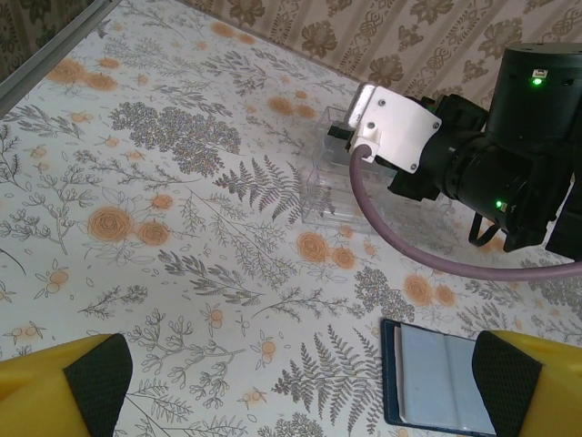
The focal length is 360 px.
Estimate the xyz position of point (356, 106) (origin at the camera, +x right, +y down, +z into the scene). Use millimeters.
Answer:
(52, -94, 297)

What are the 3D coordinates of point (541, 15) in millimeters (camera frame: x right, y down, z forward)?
(399, -327, 565)

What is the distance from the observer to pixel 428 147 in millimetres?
309

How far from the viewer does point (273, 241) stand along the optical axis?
402 millimetres

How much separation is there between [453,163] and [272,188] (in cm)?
22.1

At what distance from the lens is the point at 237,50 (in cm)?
57.1

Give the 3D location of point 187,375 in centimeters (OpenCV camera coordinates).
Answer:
(-9.0, 13.3, 29.9)

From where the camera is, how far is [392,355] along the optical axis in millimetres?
374

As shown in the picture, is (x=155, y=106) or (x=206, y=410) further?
(x=155, y=106)

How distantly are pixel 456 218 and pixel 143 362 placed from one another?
47.1 cm

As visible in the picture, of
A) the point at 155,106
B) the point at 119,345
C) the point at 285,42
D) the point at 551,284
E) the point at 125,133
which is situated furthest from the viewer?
the point at 285,42

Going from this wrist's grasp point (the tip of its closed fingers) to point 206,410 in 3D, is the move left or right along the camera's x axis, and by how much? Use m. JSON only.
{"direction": "left", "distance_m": 0.074}

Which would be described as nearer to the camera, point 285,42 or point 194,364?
point 194,364

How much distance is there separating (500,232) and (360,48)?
1.325 ft

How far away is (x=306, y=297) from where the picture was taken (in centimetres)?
38.0

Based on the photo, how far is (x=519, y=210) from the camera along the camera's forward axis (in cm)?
24.6

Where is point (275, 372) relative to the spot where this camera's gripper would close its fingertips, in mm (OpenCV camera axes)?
(-19, 108, 233)

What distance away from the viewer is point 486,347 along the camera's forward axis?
0.285 ft

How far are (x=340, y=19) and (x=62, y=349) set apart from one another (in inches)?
26.15

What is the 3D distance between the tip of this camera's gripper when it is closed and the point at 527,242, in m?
0.235

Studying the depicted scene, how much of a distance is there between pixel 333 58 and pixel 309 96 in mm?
146

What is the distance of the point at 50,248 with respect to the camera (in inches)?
12.26

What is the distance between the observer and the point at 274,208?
0.428 metres

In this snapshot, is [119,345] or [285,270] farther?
[285,270]

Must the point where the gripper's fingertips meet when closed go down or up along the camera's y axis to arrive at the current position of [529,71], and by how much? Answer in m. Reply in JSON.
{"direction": "up", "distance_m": 0.123}

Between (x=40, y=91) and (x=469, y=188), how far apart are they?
1.489 feet

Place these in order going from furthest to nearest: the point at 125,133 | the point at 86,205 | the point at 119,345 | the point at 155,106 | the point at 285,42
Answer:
the point at 285,42 > the point at 155,106 > the point at 125,133 > the point at 86,205 > the point at 119,345
